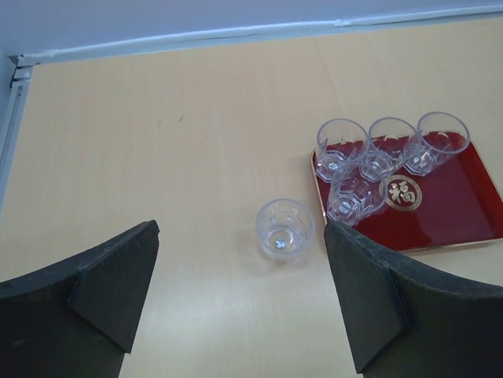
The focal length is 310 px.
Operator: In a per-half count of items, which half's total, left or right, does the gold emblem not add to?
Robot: left
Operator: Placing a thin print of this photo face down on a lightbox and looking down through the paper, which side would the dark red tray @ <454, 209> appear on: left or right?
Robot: left
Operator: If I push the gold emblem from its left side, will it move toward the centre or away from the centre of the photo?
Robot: away from the centre
